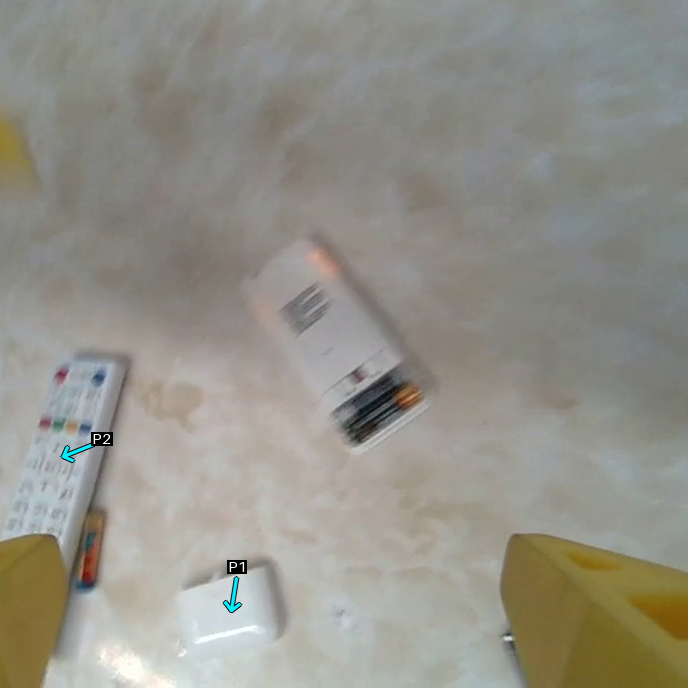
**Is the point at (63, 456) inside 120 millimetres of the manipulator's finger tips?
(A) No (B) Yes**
(A) No

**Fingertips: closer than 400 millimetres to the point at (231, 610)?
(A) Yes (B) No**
(A) Yes

